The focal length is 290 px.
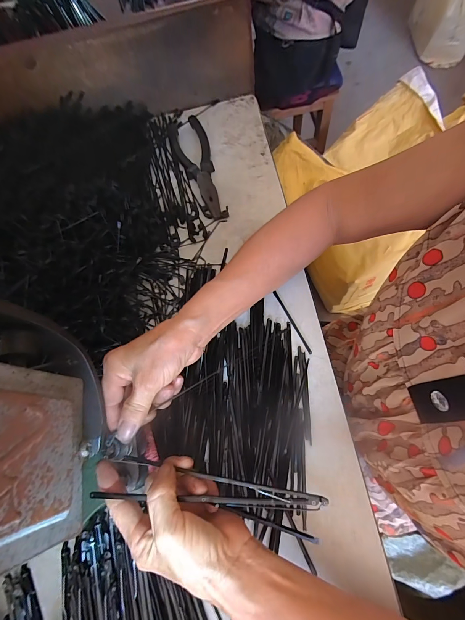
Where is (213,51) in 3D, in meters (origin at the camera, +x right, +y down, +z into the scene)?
(-0.025, -0.364, 0.438)

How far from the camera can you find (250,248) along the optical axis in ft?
0.956

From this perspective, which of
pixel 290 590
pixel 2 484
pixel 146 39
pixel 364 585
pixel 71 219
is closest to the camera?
pixel 2 484

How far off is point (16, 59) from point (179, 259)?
0.341 m

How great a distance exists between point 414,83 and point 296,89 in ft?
1.009

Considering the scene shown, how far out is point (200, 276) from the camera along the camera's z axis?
1.253ft

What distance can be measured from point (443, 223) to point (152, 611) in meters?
0.408

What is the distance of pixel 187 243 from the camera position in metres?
0.404

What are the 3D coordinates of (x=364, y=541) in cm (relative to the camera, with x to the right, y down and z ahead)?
(12.5, 21.9, 25.4)

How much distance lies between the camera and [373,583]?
9.28 inches

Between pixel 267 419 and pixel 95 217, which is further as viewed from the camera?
pixel 95 217

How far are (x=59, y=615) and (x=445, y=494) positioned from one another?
36.6cm

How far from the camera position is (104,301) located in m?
0.351

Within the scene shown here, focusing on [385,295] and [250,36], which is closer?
[385,295]

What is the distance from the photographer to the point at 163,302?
0.374 meters

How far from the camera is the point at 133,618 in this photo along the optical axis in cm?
24.6

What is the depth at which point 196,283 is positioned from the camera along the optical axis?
0.380m

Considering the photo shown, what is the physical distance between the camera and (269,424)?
11.87 inches

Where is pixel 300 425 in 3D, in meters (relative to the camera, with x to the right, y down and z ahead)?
(0.074, 0.125, 0.299)

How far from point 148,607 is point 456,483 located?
0.281 metres

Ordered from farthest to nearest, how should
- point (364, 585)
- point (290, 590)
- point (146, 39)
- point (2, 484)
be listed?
point (146, 39), point (364, 585), point (290, 590), point (2, 484)

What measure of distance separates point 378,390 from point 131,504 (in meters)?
0.238

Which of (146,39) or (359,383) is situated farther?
(146,39)
